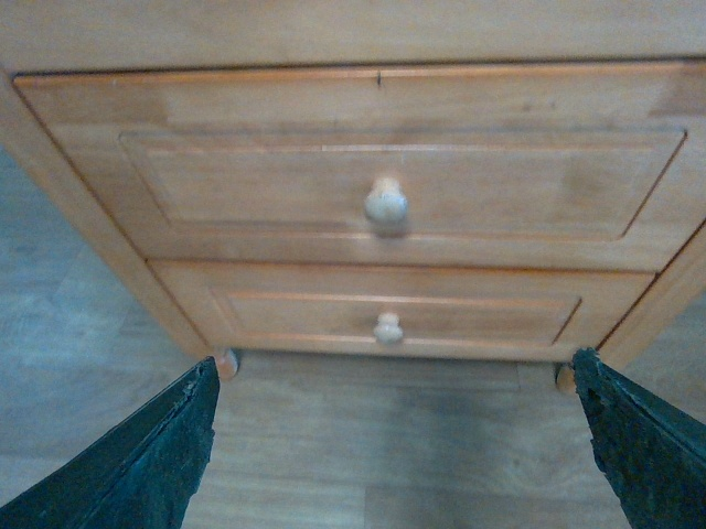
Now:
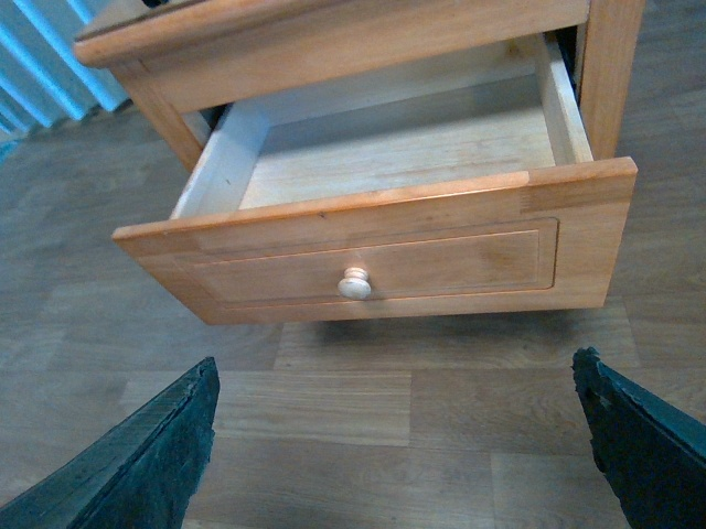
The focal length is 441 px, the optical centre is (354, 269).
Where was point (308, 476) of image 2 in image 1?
out of view
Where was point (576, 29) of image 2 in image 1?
out of view
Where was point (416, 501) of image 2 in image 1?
out of view
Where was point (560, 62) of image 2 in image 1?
out of view
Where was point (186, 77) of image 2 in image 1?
out of view
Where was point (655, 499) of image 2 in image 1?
on the gripper
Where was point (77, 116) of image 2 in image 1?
out of view
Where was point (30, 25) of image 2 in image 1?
out of view
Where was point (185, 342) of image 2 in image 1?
[29, 407]
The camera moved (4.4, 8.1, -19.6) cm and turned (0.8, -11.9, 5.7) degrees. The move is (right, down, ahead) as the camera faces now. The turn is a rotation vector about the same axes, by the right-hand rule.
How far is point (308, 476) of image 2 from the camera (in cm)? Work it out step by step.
In image 1: out of view, so can't triangulate
Estimated depth ~ 59.5 cm
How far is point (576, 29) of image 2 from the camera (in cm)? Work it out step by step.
In image 1: out of view, so can't triangulate
Estimated depth ~ 35.3 cm
